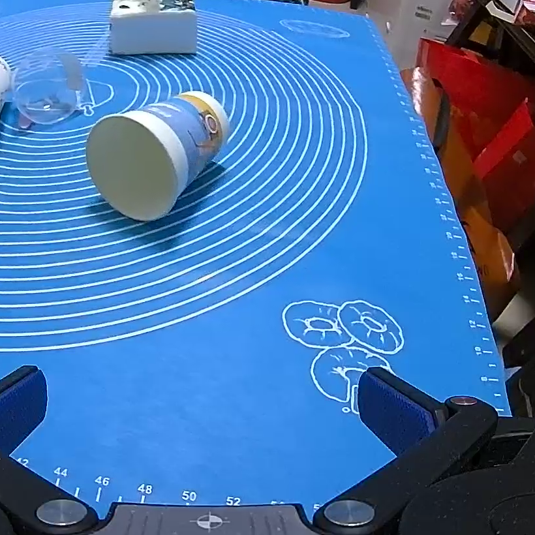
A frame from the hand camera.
Measured across, the paper cup at (143, 154) comes to 5.8cm.
Taking its longest dimension, the paper cup at (143, 154) measures about 9.1cm.
The paper cup at (143, 154) appears at a camera distance of 27.1cm.
